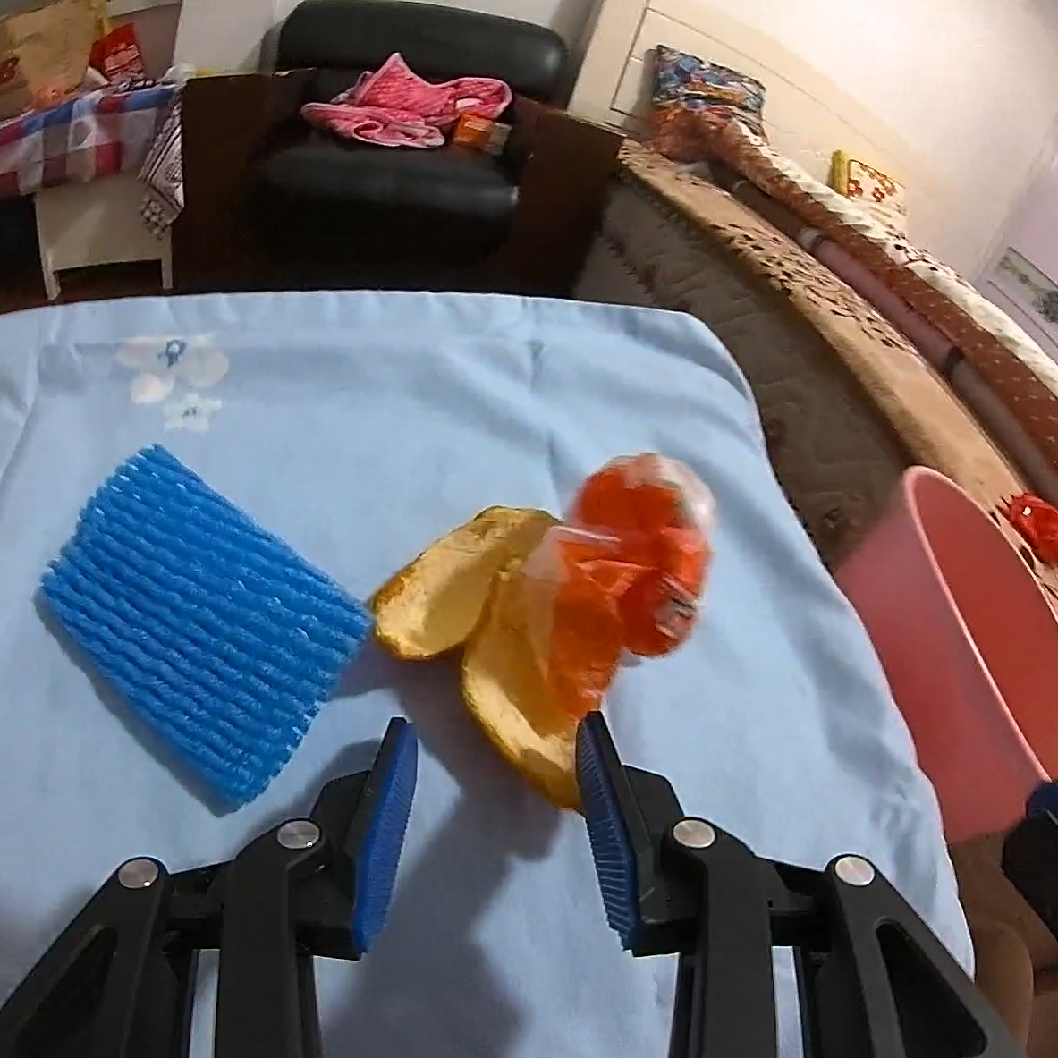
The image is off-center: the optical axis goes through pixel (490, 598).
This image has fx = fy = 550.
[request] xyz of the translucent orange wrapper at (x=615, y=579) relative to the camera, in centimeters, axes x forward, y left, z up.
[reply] (12.2, -2.7, 0.2)
